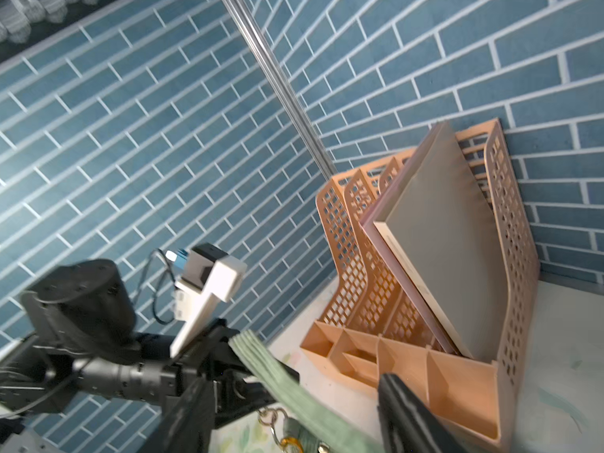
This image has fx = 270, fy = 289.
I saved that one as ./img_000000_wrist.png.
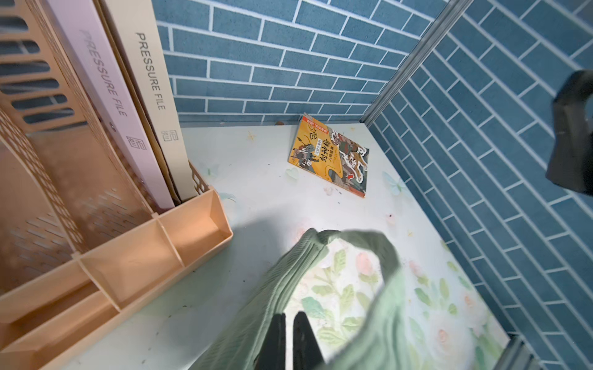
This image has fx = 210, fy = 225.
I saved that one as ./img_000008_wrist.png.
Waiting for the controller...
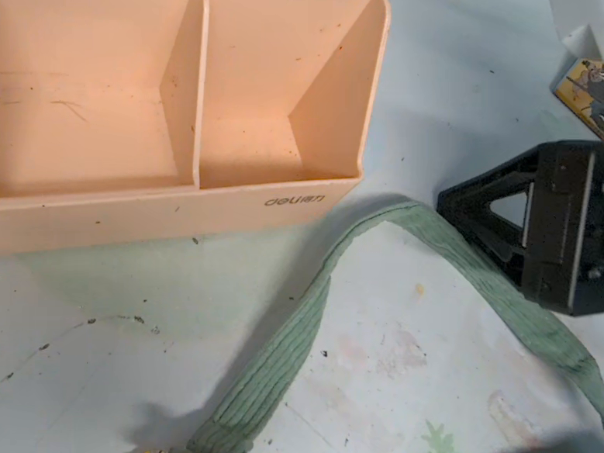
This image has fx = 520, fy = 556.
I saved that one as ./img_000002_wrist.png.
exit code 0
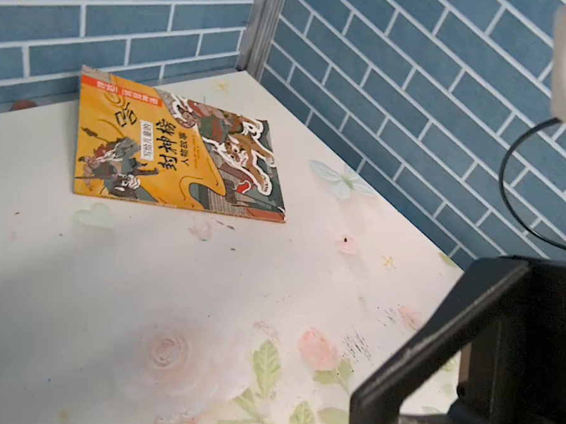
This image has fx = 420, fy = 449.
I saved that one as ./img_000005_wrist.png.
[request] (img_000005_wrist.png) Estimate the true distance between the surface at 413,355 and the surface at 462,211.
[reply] 23.4 in
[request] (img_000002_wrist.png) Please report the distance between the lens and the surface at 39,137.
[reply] 7.9 in
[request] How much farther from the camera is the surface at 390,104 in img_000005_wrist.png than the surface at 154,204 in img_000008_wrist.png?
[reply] 15.2 in
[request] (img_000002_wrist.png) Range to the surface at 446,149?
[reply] 14.0 in
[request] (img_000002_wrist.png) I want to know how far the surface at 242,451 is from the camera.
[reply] 8.4 in
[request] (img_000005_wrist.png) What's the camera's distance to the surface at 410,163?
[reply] 26.5 in
